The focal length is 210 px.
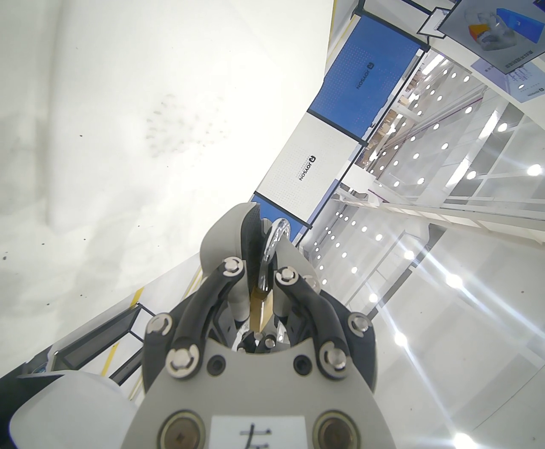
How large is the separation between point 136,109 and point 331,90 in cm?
341.4

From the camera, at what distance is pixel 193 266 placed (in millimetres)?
3308

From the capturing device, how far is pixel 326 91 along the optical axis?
2849mm

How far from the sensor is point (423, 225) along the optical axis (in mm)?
7784

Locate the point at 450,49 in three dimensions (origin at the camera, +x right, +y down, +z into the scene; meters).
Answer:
(2.334, -2.228, 2.266)

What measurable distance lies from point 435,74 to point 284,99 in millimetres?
10293

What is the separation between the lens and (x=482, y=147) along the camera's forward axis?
5621 millimetres

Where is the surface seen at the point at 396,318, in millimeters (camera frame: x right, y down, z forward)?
(4986, 3527, 7503)

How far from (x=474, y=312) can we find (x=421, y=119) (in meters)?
7.265

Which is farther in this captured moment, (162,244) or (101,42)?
(162,244)

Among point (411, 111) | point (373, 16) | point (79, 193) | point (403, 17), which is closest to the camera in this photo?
point (79, 193)

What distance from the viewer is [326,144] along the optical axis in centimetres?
299.0

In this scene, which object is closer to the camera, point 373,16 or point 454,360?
point 373,16

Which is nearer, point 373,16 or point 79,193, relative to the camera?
point 79,193

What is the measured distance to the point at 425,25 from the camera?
1887mm

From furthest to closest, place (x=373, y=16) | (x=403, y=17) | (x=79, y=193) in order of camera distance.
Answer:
(x=373, y=16) → (x=403, y=17) → (x=79, y=193)

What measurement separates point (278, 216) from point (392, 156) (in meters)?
8.967

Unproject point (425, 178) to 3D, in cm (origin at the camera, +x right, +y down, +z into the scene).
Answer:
(599.5, -176.7, 738.9)

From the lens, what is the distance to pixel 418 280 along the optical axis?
24.256 ft

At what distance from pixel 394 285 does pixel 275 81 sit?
31.516ft

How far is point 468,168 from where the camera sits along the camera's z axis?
611.6 cm

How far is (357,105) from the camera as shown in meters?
2.784

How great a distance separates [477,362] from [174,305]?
8.157 metres
